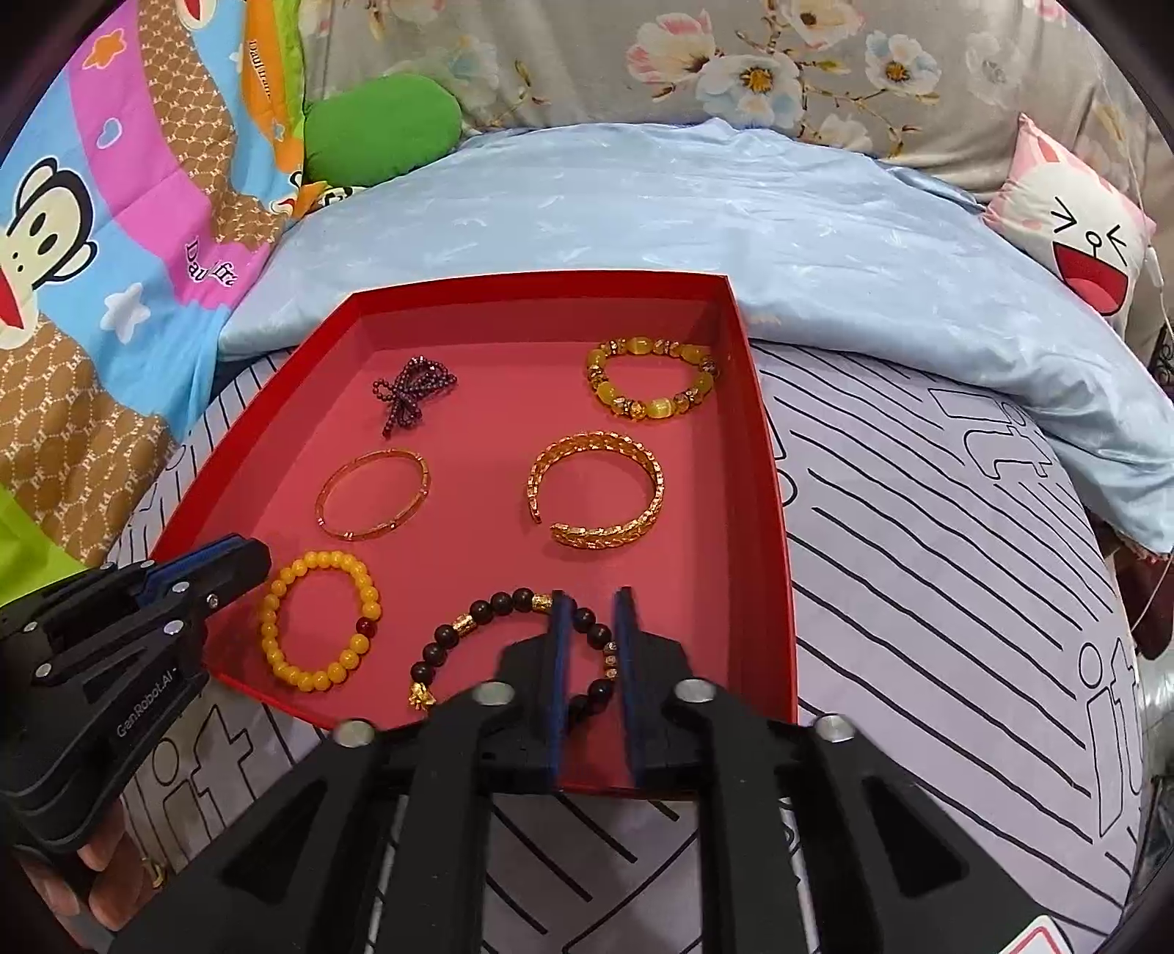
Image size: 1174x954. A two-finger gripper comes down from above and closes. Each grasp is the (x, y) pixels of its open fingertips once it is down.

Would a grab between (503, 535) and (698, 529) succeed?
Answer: No

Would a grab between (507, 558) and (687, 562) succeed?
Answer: No

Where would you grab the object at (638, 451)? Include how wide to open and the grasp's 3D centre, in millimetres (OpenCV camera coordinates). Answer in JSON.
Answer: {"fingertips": [[505, 497], [685, 479]], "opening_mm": 77, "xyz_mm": [3, -2, 191]}

